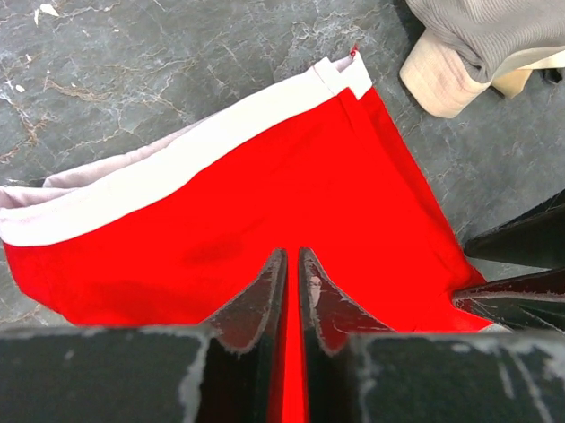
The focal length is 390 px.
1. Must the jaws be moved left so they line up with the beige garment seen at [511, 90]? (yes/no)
No.
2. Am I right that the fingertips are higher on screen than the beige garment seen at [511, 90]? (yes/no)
No.
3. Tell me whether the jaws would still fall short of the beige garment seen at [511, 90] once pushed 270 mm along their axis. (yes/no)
No.
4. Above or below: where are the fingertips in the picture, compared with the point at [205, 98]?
Below.
